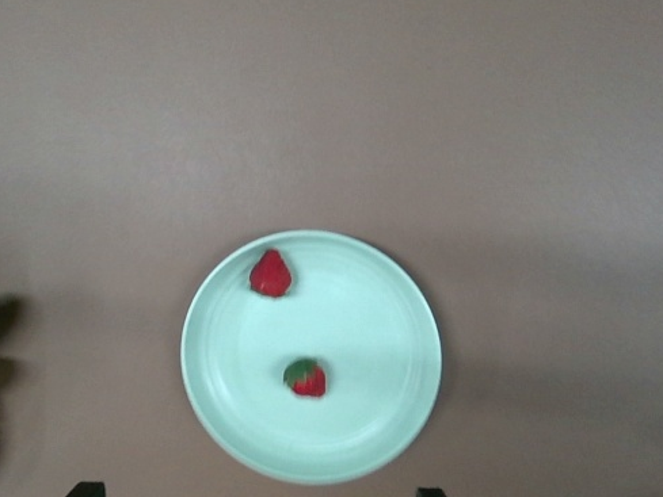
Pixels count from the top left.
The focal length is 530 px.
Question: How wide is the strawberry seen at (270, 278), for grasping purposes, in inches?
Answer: Around 1.1 in, I'd say.

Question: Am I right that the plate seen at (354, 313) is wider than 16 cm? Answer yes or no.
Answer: Yes.

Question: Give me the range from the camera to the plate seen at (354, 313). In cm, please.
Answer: It's about 40.9 cm away.

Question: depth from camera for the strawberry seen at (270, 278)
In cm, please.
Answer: I'd estimate 38.5 cm.

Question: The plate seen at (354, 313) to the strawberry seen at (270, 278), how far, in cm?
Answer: It's about 7.3 cm.

